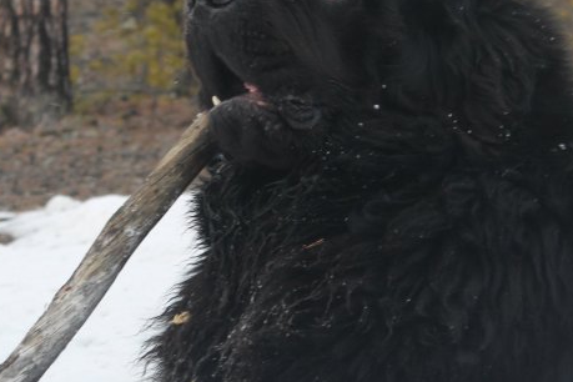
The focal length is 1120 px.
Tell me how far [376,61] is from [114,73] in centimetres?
762

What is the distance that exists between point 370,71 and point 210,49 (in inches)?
17.7

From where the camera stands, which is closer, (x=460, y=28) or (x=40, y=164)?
(x=460, y=28)

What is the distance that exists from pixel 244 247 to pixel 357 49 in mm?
643

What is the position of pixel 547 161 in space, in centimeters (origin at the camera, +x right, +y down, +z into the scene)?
(69, -8, 305)

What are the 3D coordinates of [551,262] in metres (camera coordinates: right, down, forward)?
(0.68, 0.19, 2.94)

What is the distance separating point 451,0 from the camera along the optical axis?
3.14 metres

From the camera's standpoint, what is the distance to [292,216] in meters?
3.06

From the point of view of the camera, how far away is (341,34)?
10.5 feet

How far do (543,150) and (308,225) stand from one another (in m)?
0.66

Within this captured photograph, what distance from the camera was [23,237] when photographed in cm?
687

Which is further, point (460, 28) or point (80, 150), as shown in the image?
point (80, 150)

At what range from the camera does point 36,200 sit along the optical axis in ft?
25.5

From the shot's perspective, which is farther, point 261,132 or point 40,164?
point 40,164

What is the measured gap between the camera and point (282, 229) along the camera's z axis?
3.08 meters

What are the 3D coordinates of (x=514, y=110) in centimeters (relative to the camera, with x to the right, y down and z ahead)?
(61, -21, 307)

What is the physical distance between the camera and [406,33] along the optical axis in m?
3.19

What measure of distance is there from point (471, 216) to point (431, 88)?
0.41 meters

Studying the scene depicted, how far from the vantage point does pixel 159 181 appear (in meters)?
3.24

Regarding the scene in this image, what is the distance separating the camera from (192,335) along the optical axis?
3254 millimetres

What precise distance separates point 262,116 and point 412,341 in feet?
2.35
